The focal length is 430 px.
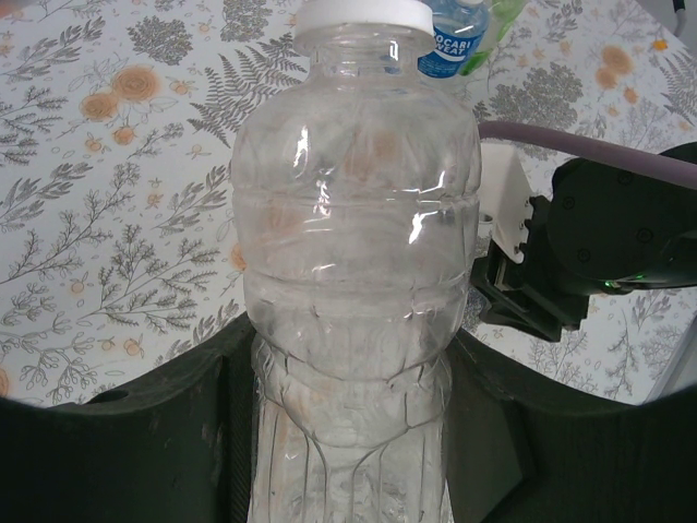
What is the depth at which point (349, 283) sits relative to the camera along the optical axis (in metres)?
0.093

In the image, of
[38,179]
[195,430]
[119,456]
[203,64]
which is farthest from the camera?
[203,64]

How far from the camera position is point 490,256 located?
0.975 feet

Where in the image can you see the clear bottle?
(353, 251)

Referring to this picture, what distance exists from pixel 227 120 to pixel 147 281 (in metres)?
0.174

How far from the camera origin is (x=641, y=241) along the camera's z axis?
0.185m

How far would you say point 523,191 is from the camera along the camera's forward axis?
0.963 feet

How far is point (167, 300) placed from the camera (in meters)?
0.357

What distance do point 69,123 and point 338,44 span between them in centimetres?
39.5

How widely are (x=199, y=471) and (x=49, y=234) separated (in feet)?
1.171

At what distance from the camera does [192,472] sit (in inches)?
3.04

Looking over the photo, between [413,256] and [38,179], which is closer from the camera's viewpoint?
[413,256]

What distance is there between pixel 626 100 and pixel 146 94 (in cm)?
57.0

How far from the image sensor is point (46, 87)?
1.277 feet

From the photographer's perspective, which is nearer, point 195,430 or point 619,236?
point 195,430

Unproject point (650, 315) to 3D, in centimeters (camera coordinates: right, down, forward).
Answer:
(32.4, 5.7, 45.7)

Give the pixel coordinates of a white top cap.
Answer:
(364, 13)

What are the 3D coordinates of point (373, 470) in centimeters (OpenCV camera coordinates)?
(0.6, 4.7, 9.6)

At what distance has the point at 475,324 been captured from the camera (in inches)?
16.13
